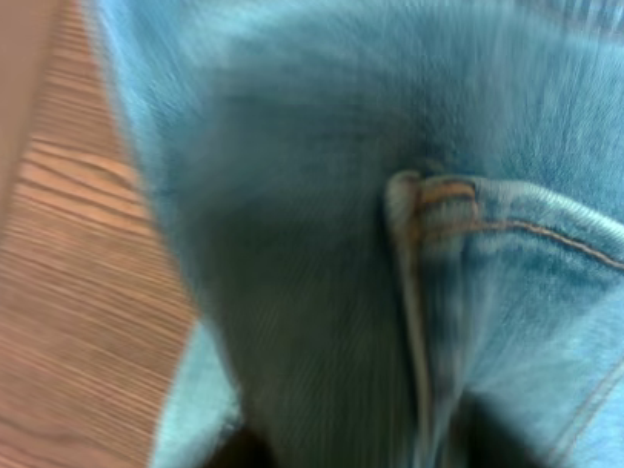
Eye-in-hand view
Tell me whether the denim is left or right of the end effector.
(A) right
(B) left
(A)
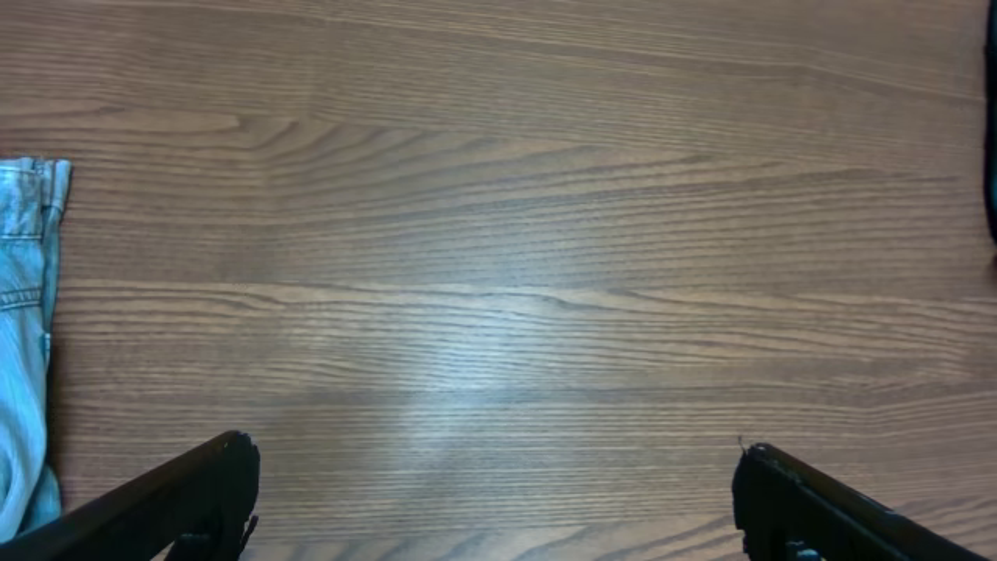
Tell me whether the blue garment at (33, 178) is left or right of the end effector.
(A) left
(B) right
(A)
